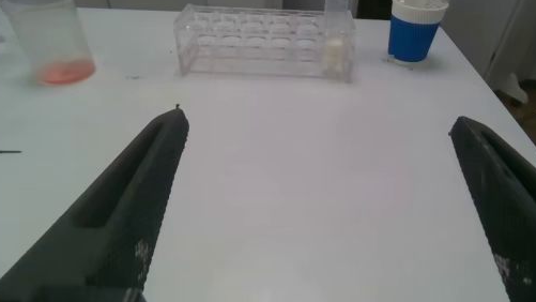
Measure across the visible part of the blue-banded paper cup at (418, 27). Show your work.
Physical size ≈ 6.4 cm
Opposite edges: (391, 25), (437, 29)
Size in the image = √((437 - 391)² + (29 - 25)²) = 46 px
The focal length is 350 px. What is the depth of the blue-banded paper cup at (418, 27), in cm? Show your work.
Distance from the camera = focal length · physical size / size in the image = 350 · 6.4 / 46 = 48.7 cm
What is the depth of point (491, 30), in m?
1.496
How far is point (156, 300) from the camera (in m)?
0.248
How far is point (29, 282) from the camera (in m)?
0.063
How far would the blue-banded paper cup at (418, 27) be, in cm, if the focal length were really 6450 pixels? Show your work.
Distance from the camera = focal length · physical size / size in the image = 6450 · 6.4 / 46 = 897.4 cm
